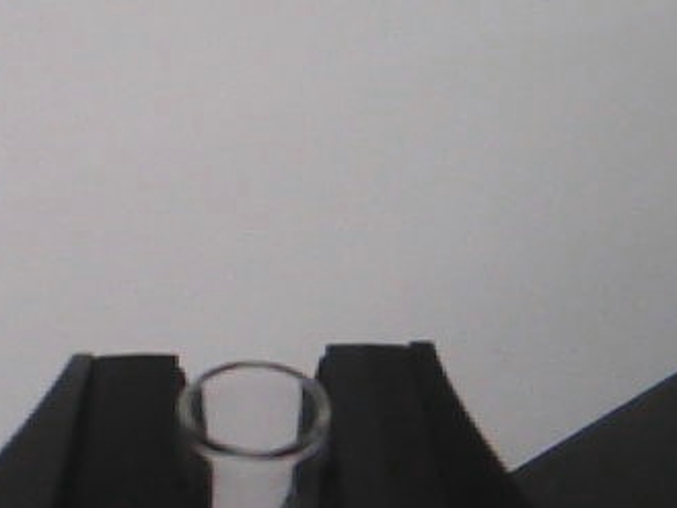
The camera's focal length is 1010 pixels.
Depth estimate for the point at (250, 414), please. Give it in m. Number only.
0.108
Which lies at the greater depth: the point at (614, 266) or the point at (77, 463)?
point at (614, 266)
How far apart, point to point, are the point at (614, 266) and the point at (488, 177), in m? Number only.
0.200
